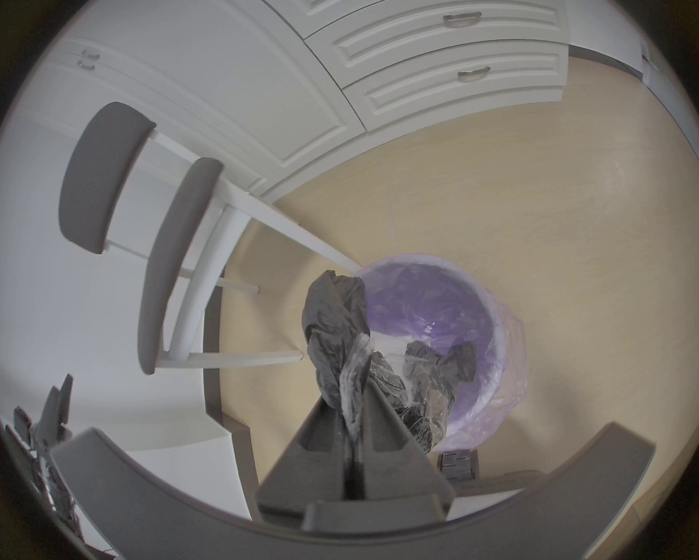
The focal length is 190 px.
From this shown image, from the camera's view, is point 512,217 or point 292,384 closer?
point 512,217

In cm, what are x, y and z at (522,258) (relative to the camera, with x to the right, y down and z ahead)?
(39.3, -5.1, 33.5)

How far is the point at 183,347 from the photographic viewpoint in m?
0.26

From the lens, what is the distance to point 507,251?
1.171ft

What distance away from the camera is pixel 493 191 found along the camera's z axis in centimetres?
39.4

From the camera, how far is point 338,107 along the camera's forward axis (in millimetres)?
461

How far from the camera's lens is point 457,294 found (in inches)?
8.56

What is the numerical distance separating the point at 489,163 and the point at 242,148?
823mm

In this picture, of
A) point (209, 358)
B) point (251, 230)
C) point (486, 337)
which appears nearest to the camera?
point (486, 337)

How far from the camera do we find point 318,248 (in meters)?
0.37

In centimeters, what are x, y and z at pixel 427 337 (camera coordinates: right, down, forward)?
(14.8, 10.8, 33.7)

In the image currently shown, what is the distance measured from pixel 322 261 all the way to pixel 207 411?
96.5 cm

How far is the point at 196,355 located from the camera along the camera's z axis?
312 mm

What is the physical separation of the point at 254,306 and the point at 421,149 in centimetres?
89.1

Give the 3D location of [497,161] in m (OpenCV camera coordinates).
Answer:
(0.421, -0.340, 0.396)

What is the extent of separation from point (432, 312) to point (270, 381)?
2.096ft

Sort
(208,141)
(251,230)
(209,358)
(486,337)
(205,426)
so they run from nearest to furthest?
(486,337) < (209,358) < (208,141) < (205,426) < (251,230)

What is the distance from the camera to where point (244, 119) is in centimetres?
44.3

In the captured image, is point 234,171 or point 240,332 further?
point 240,332

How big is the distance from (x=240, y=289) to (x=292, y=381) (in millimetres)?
412

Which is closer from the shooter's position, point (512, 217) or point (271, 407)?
point (512, 217)

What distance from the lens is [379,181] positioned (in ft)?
1.92

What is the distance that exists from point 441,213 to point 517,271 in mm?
240
